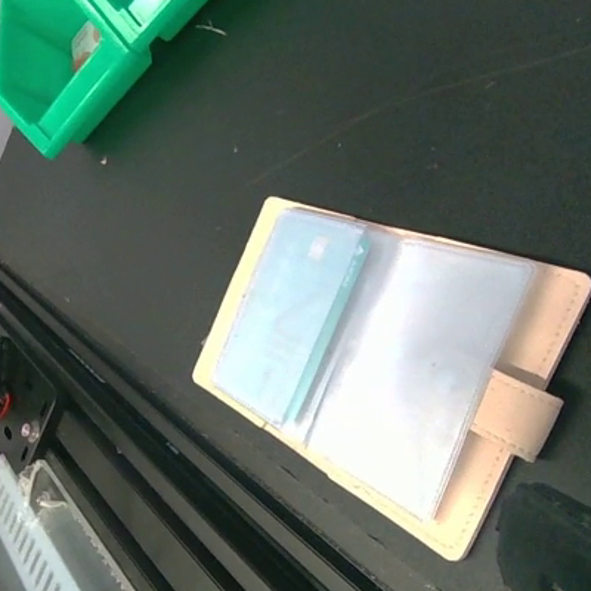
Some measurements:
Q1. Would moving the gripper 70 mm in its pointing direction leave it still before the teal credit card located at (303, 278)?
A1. yes

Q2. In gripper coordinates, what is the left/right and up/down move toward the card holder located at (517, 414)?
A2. right 92 mm, then down 36 mm

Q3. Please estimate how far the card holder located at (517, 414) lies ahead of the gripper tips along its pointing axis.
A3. roughly 79 mm

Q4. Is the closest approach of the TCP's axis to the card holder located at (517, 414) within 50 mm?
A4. no

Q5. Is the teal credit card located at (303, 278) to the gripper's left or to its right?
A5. right

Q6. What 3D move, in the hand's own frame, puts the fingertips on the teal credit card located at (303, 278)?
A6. right 36 mm, then down 29 mm, then forward 174 mm

